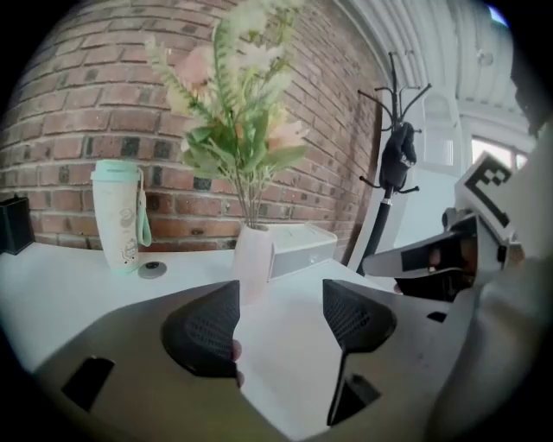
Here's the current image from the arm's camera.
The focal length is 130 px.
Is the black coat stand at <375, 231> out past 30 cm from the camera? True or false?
True.

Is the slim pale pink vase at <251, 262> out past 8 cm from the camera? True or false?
True.

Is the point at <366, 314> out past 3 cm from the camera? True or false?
True.

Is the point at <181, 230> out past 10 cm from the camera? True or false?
True.

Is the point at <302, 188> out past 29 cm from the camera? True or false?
True.

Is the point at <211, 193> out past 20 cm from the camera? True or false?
True.

